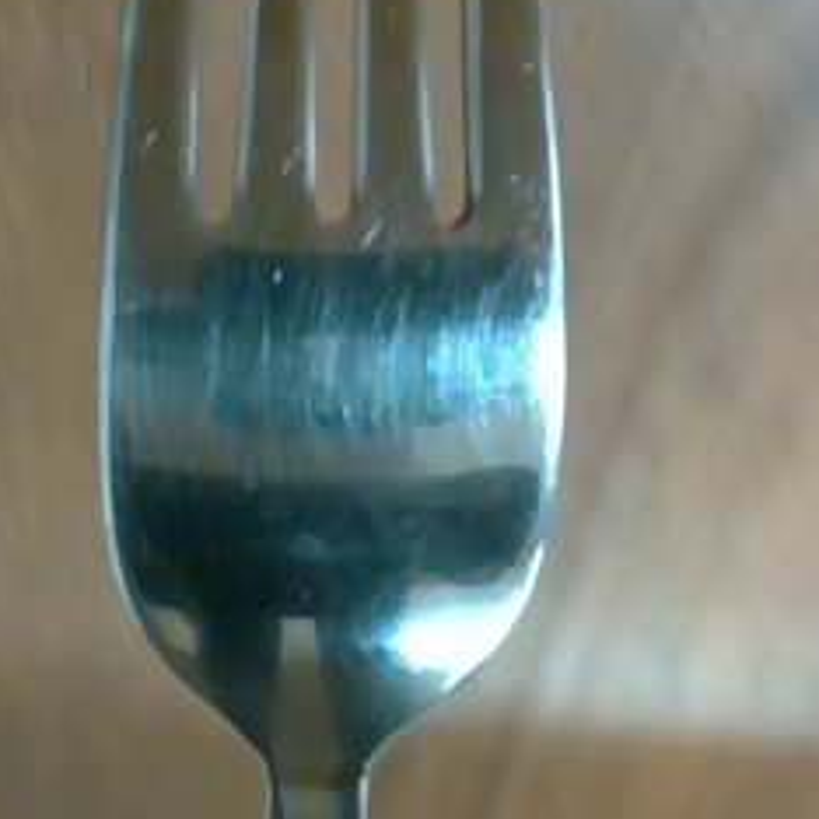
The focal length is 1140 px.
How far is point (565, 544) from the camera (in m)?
0.186
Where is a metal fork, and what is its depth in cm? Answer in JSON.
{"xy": [334, 351], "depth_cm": 7.9}
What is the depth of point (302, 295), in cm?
7.9
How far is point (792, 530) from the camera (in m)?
0.190
